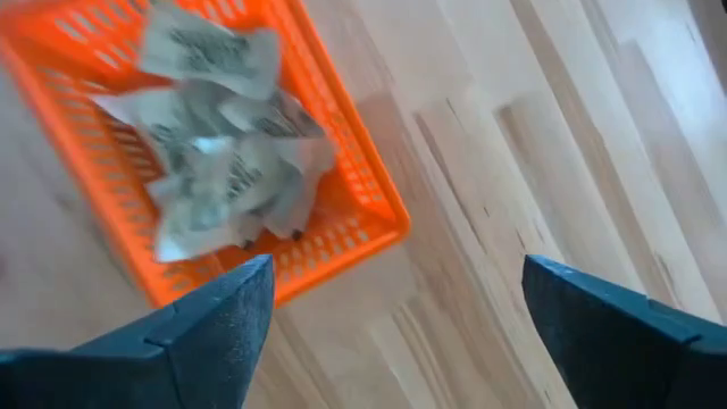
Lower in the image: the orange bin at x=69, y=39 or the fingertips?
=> The fingertips
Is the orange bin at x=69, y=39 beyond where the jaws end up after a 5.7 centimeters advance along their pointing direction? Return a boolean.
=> True
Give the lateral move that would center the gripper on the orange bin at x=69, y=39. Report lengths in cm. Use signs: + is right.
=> -14.2
